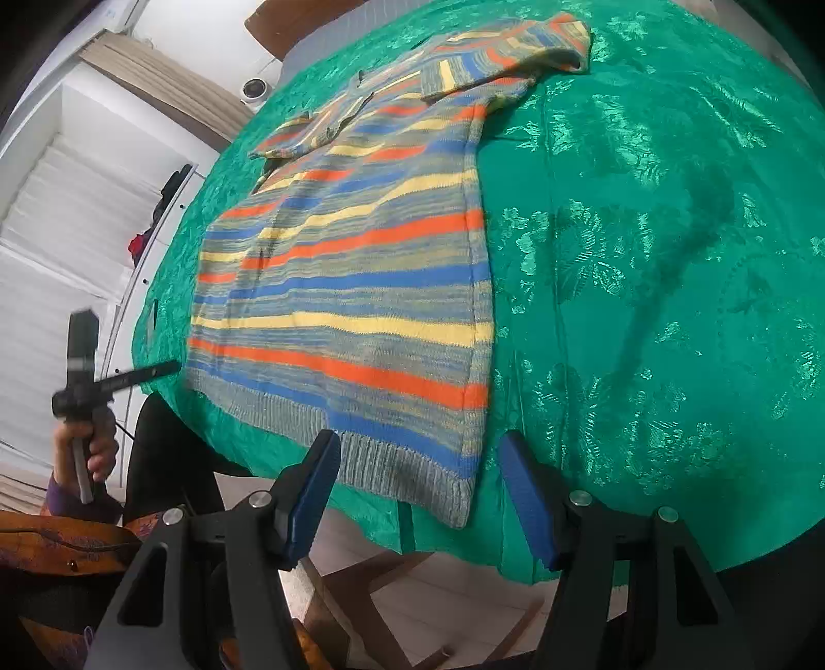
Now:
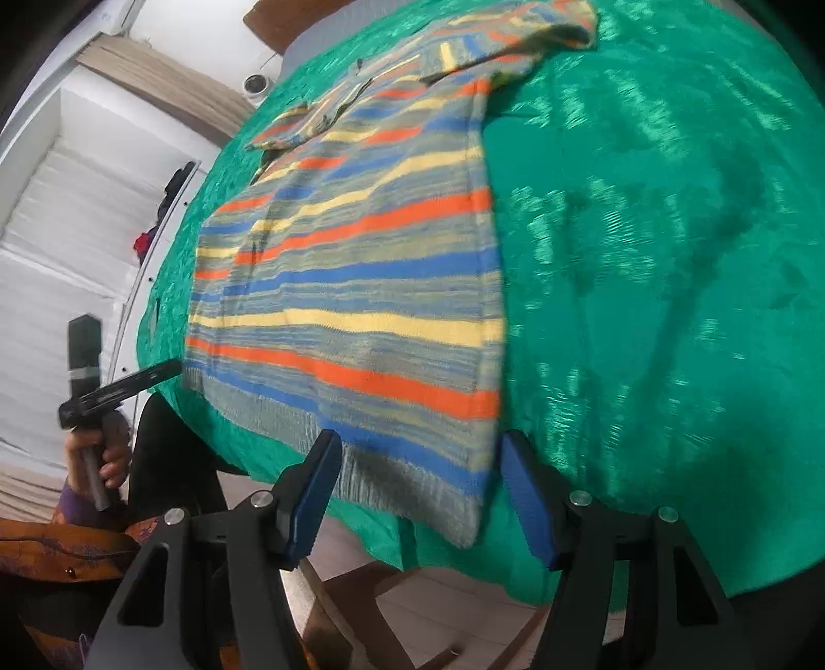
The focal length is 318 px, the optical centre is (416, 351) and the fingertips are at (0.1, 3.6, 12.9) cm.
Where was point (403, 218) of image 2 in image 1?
[407, 233]
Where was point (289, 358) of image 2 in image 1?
[297, 358]
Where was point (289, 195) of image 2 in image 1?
[295, 205]
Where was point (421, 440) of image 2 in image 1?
[420, 429]
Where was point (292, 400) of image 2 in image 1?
[300, 397]
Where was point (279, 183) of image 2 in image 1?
[284, 192]
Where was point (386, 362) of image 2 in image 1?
[390, 359]
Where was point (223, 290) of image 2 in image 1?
[228, 294]
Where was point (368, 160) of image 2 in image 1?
[372, 175]
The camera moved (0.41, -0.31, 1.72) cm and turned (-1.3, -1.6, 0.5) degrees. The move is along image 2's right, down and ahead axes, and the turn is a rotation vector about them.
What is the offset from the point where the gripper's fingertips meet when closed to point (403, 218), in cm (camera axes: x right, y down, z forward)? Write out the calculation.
Match in image 1: (407, 233)
Lens distortion: too large to triangulate
Estimated depth ≈ 13.9 cm
Right of the camera ≈ -0.6 cm
Down from the camera ≈ -6.2 cm
From the fingertips = (right, down, depth) − fingertips = (-0.6, -6.2, 13.9) − (0.1, 3.6, 12.9) = (-0.7, -9.8, 1.0) cm
If I closed now, would that point be between the fingertips? no
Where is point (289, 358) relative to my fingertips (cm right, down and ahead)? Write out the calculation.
Match in image 1: (297, 358)
Lens distortion: too large to triangulate
Estimated depth ≈ 17.1 cm
Right of the camera ≈ -7.2 cm
Down from the camera ≈ 0.4 cm
From the fingertips = (right, down, depth) − fingertips = (-7.2, 0.4, 17.1) − (0.1, 3.6, 12.9) = (-7.3, -3.2, 4.2) cm
If I closed now, would that point be between the fingertips? no
